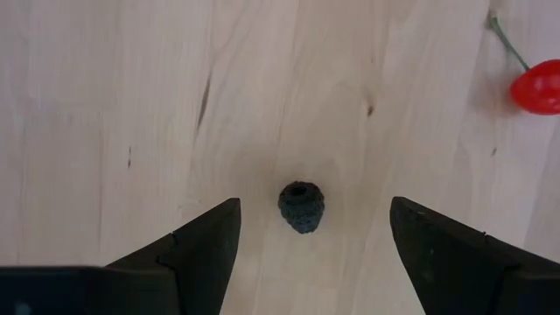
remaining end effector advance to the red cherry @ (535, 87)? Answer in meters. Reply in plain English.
The along-axis distance from the fingertips to the red cherry @ (535, 87) works out to 0.037m.
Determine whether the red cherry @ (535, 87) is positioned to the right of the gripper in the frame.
Yes.
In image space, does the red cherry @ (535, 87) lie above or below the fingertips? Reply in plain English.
The red cherry @ (535, 87) appears above the fingertips in the frame.
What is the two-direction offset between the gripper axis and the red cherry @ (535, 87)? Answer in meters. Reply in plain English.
To center the red cherry @ (535, 87) on the tool axis, the gripper moves 0.107m to the right and 0.043m up.
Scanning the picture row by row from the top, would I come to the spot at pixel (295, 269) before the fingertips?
No.
